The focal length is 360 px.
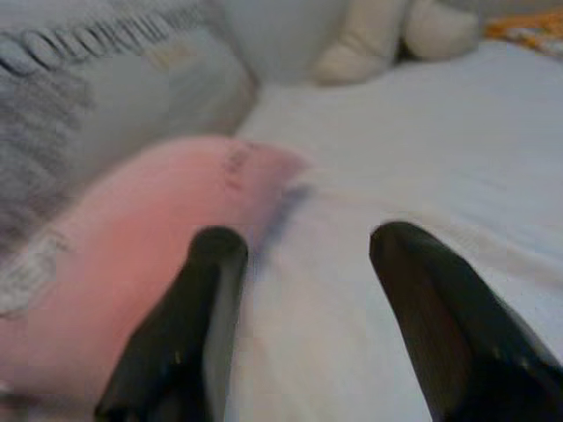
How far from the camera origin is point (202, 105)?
787mm

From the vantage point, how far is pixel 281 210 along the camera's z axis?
51.3 centimetres

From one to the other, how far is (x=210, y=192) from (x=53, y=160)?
22.5cm

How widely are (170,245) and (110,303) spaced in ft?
0.209

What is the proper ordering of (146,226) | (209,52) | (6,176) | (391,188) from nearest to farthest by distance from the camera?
1. (146,226)
2. (6,176)
3. (391,188)
4. (209,52)

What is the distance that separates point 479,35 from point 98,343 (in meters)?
1.149

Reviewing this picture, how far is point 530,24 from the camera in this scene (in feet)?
3.236

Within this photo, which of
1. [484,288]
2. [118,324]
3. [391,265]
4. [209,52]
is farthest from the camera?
[209,52]

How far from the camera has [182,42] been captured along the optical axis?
80.8 centimetres

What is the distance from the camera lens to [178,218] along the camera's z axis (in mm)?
333

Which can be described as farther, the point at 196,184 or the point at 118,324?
the point at 196,184

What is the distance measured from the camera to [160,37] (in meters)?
0.736

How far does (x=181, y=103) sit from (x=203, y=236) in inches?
26.86

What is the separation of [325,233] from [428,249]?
1.170ft

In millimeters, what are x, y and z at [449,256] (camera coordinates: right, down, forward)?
(37, 10, 80)

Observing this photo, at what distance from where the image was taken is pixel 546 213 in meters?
0.379

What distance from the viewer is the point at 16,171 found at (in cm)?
39.9

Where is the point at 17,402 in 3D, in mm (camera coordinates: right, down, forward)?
(-245, 173, 329)

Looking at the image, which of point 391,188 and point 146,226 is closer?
point 146,226

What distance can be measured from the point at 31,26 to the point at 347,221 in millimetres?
502

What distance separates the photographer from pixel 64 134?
467 mm

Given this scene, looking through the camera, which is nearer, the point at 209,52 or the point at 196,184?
the point at 196,184

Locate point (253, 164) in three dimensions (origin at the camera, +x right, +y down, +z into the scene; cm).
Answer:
(-3.7, -5.7, 42.9)
